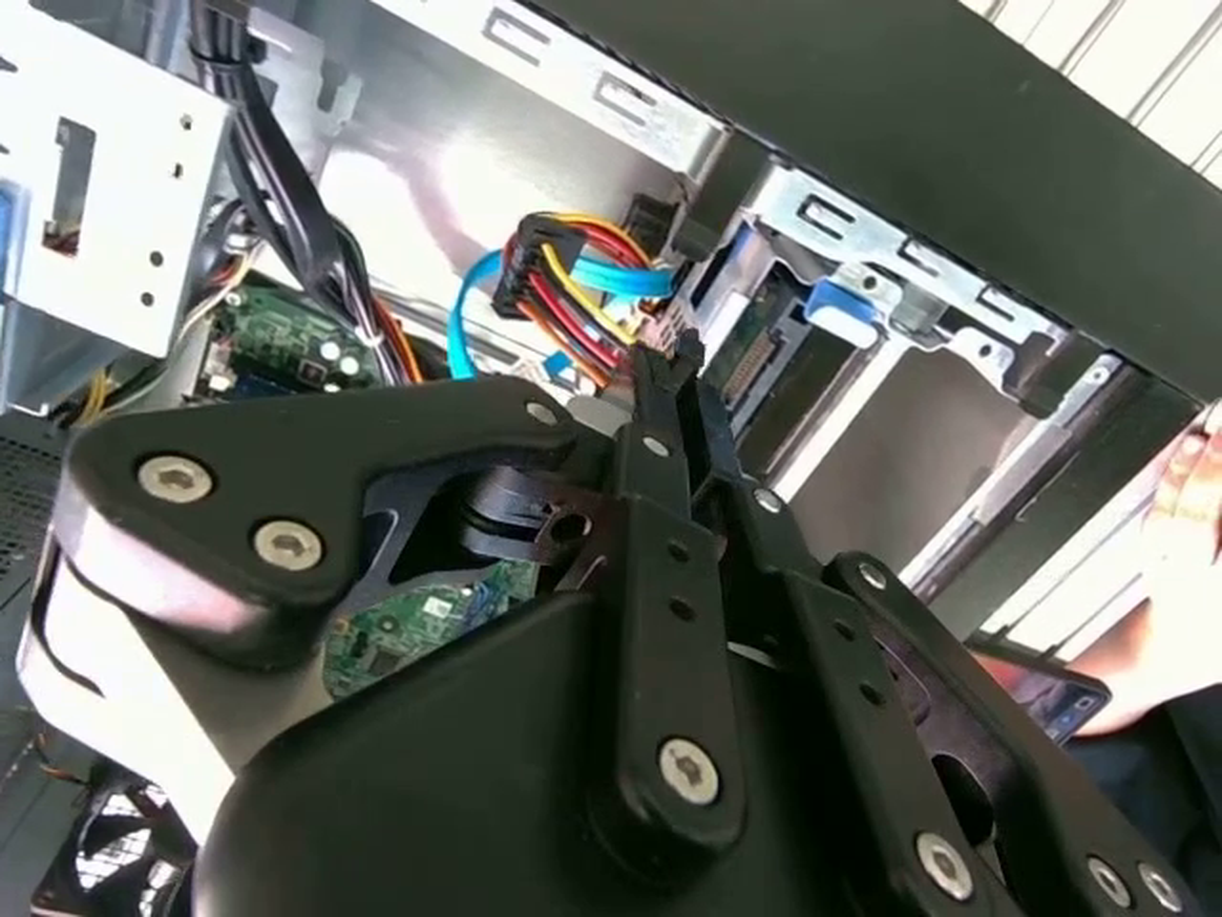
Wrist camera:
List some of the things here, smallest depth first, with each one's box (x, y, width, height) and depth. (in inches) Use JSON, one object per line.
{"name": "silver metal bracket", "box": [376, 0, 351, 181], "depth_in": 5.3}
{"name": "silver metal bracket", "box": [0, 2, 229, 355], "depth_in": 5.8}
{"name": "silver metal bracket", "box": [745, 164, 322, 226], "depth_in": 7.0}
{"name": "black cable bundle", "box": [191, 0, 220, 384], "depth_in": 7.5}
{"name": "green circuit board", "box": [705, 273, 87, 130], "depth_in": 7.7}
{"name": "green circuit board", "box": [197, 285, 181, 116], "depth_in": 12.8}
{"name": "black cooling fan", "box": [32, 762, 165, 155], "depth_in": 13.0}
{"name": "green circuit board", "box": [325, 562, 212, 137], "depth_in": 16.6}

